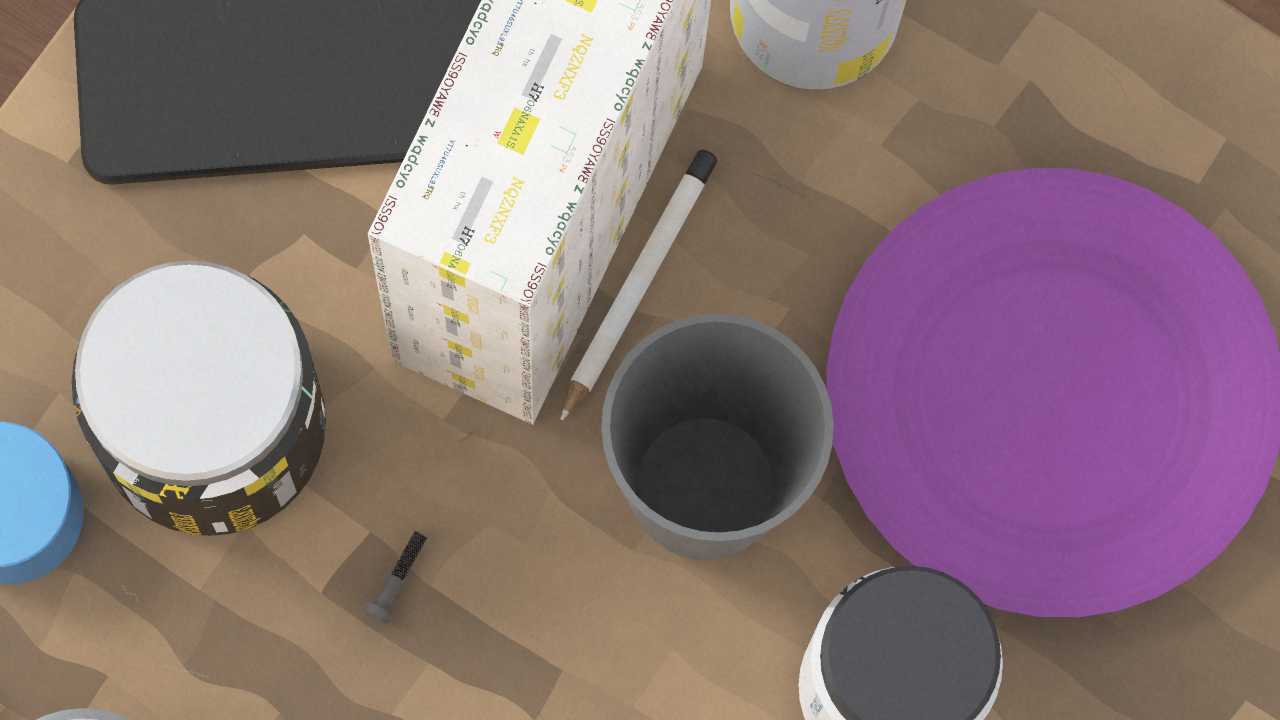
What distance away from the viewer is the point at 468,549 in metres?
1.44

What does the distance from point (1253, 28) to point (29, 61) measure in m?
0.85

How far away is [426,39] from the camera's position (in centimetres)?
147.0

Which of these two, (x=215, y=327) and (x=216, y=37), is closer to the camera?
(x=215, y=327)

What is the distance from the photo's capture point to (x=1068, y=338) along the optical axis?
1455 mm

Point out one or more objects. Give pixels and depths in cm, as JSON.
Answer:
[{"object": "bolt", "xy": [395, 581], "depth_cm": 142.4}, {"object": "jar", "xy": [199, 397], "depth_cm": 134.3}]

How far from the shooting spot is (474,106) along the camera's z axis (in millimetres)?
1269

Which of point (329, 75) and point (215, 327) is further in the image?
point (329, 75)

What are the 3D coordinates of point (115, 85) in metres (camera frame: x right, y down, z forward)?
(-0.201, -0.105, 1.463)

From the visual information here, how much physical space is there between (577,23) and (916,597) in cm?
23.7

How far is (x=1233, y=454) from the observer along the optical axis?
143.7 centimetres

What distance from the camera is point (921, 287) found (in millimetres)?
1451

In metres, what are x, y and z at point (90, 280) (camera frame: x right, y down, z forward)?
(-0.209, -0.030, 1.455)

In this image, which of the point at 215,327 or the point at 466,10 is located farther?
the point at 466,10

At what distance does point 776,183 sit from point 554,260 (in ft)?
0.73

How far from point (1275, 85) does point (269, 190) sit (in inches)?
15.40

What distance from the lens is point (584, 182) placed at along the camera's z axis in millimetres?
1264

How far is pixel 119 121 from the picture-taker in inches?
57.50
